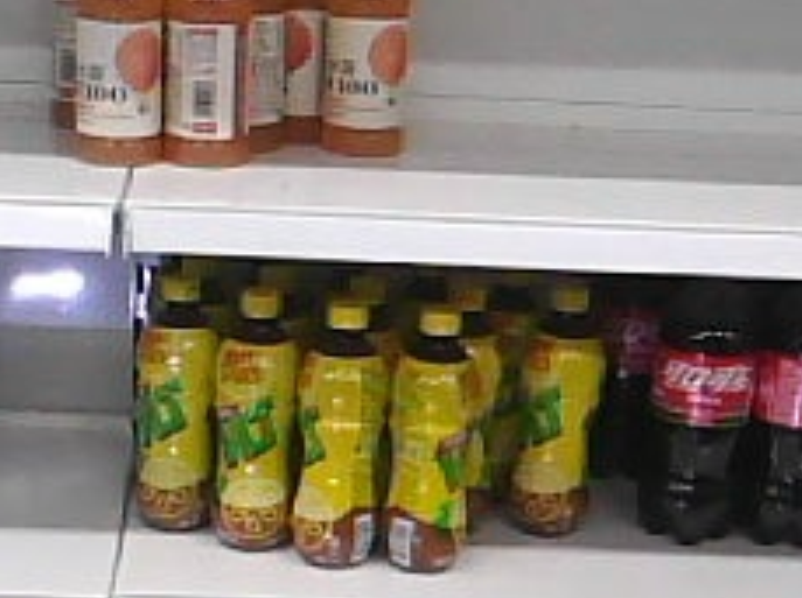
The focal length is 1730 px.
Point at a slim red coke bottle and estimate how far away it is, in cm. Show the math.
Position in the image: (709, 344)
Edge pixels: (651, 405), (748, 417)
Apparent size = √((748 − 651)² + (417 − 405)²) = 98 px
Actual size ≈ 7.6 cm
Depth = focal length × actual size / apparent size = 1730 × 7.6 / 98 = 134.2 cm
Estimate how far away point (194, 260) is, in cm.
133.1
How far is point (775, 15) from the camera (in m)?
1.459
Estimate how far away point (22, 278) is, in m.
1.553
